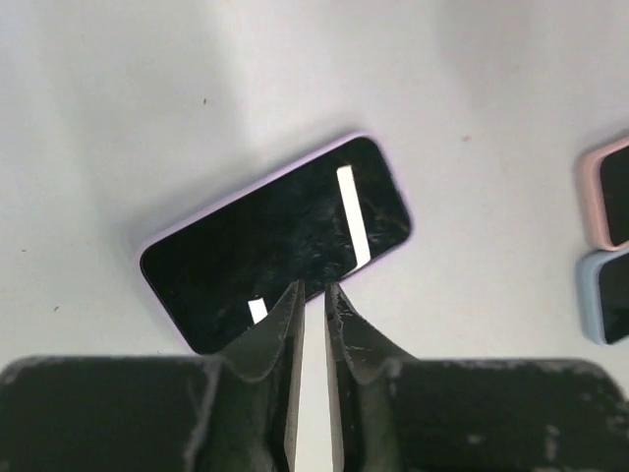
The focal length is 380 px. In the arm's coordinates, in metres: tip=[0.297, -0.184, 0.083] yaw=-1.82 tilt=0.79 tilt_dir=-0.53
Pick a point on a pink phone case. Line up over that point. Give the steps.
Pink phone case: at (591, 164)
Going straight down, the gripper lands at: (282, 258)
Error right in the image ≈ 0.220 m
Error up in the image ≈ 0.053 m
Image right, in the arm's axes = (cos(yaw), sin(yaw)) = (cos(-1.82), sin(-1.82)) = (-0.247, -0.969)
Image up, in the arm's axes = (-sin(yaw), cos(yaw)) = (0.969, -0.247)
Move = error right · image right + error up · image up = 0.220 · (-0.247, -0.969) + 0.053 · (0.969, -0.247) = (-0.003, -0.226) m
Target = tip + move = (0.297, -0.184) + (-0.003, -0.226) = (0.294, -0.410) m
Distance to move = √((-0.003)² + (-0.226)²) = 0.226 m
Already lined up (within 0.02 m)? 0.226 ≥ 0.02, so no
